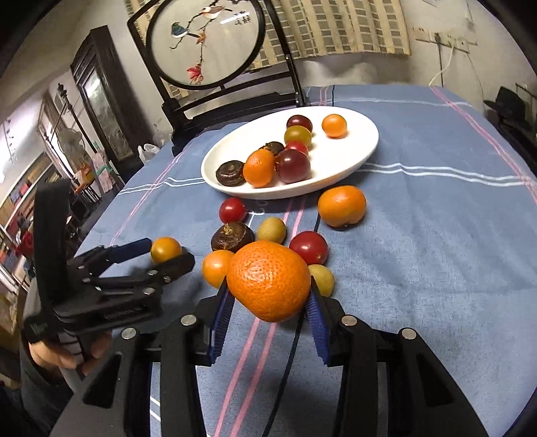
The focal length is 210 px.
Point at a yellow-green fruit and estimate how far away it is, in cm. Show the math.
Position in the image: (325, 281)
Opposite edges: (317, 264), (331, 294)
Apparent size = sqrt((331 - 317)**2 + (294 - 264)**2) = 33 px
True size ~ 2.3 cm
Depth = focal length * true size / apparent size = 210 * 2.3 / 33 = 14.6 cm
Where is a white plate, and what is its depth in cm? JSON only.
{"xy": [334, 158], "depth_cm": 24.5}
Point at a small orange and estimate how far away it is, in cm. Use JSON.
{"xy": [258, 172], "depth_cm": 21.8}
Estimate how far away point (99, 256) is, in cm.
15.4
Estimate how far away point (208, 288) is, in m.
0.18
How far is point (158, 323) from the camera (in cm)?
16.9
